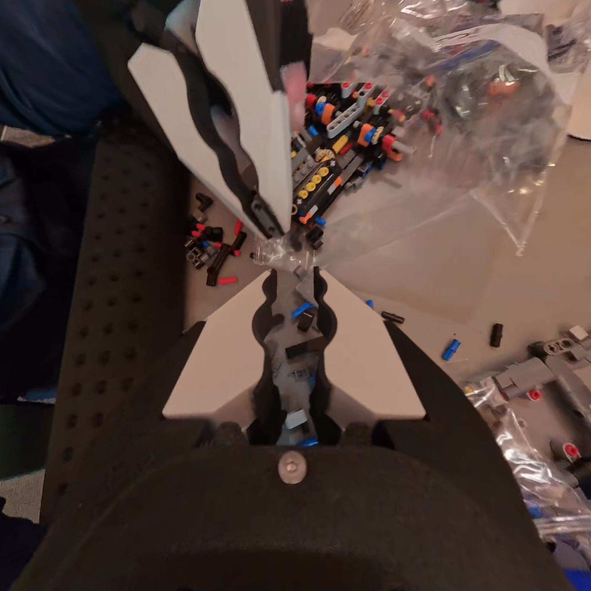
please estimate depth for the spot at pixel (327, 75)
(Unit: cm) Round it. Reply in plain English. 21 centimeters.
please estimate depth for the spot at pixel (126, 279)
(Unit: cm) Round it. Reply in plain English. 20 centimeters.
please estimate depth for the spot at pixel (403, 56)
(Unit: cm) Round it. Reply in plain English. 19 centimeters.
